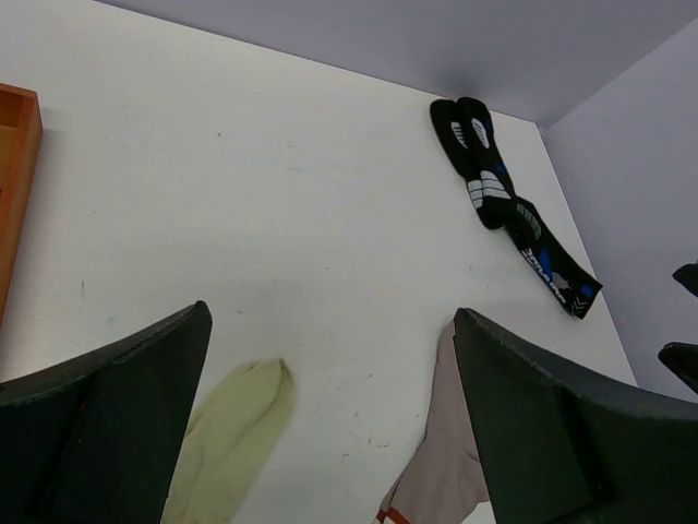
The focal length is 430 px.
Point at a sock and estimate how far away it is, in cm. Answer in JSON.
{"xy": [461, 122], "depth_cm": 65.3}
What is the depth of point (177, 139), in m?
0.43
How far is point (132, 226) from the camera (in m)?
0.37
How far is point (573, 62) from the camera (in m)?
0.66
